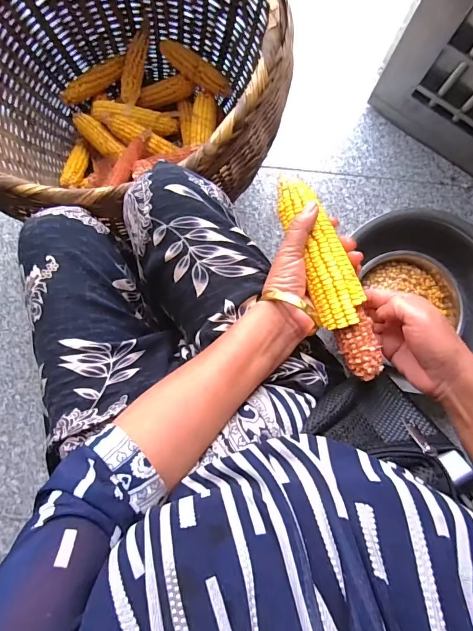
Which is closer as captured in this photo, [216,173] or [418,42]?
[216,173]

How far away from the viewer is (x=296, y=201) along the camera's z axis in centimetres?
35.8

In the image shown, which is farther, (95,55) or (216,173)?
(95,55)

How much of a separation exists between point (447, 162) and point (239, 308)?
71.7 cm

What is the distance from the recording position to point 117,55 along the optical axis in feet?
2.421

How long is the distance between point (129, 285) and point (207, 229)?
0.434 feet

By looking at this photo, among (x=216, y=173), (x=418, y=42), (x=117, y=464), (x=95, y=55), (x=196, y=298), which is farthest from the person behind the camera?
(x=95, y=55)

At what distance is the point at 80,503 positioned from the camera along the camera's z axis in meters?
0.241

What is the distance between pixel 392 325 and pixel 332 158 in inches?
22.23

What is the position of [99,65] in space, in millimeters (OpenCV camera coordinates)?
(-266, -486, 726)

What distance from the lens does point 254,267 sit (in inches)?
14.94

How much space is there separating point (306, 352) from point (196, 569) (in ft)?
0.754

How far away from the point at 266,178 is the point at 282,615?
765mm

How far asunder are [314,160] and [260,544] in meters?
0.792

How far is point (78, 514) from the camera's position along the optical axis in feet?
0.772

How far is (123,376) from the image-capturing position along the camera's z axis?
0.391 meters

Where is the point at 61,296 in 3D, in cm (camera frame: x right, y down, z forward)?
(-18.1, -2.0, 38.4)

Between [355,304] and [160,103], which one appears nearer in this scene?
[355,304]

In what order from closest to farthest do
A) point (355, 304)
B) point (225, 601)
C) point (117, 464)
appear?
point (225, 601), point (117, 464), point (355, 304)

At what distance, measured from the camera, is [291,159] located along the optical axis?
2.691 ft

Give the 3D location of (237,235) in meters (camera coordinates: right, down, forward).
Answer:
(0.001, -0.083, 0.387)

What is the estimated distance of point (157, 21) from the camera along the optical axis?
2.317ft

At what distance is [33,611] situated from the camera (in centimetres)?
18.6
